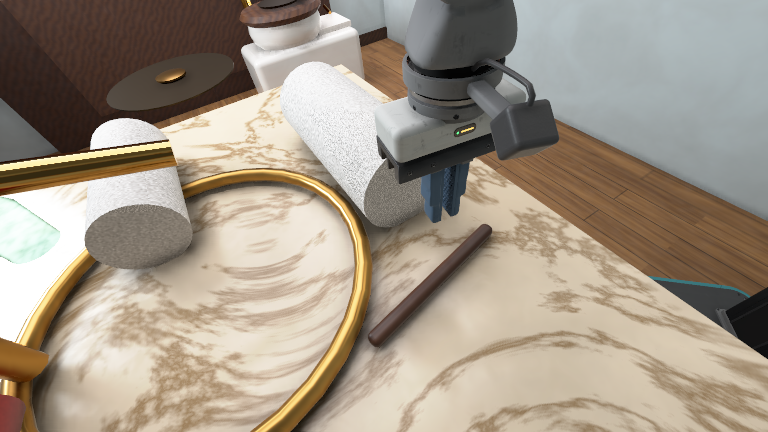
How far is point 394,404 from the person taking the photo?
1.095 feet

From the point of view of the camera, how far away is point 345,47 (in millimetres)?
2418

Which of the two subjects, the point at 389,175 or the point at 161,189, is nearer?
the point at 389,175

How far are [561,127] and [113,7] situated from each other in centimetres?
311.3

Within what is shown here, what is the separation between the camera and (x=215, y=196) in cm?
58.7

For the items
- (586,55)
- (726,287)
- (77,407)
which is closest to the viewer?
(77,407)

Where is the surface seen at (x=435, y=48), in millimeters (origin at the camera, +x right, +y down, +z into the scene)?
(30, -97, 179)

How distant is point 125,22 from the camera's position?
2153 millimetres

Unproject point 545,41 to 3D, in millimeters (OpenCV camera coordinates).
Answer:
(1007, -1088, 1920)

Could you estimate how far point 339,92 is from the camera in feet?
1.659

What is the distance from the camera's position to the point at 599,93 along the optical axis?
70.58 inches

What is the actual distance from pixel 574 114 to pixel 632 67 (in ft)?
1.325

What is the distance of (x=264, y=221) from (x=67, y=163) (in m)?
0.277

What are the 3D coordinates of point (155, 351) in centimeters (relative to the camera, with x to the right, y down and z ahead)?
(-29.6, 17.6, 39.9)

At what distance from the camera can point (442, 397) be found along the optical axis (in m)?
0.334

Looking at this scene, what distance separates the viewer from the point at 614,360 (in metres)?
0.341

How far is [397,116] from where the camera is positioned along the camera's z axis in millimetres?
225

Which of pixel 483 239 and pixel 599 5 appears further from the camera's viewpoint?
pixel 599 5

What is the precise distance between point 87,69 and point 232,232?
2717mm

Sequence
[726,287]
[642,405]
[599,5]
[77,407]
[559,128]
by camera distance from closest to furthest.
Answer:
[642,405] < [77,407] < [726,287] < [599,5] < [559,128]

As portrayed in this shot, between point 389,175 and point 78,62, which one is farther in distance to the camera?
point 78,62

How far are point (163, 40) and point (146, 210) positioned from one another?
8.720 feet

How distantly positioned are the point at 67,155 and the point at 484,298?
0.461 m
